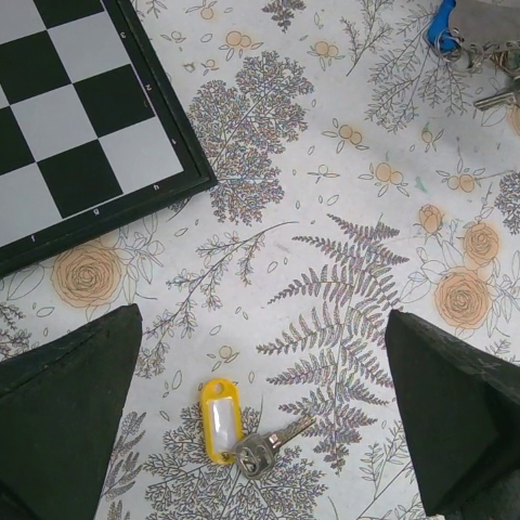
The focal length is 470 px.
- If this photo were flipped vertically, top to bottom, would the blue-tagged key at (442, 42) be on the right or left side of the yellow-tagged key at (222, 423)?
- right
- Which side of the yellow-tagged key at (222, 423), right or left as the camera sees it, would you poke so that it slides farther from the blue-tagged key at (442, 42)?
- right
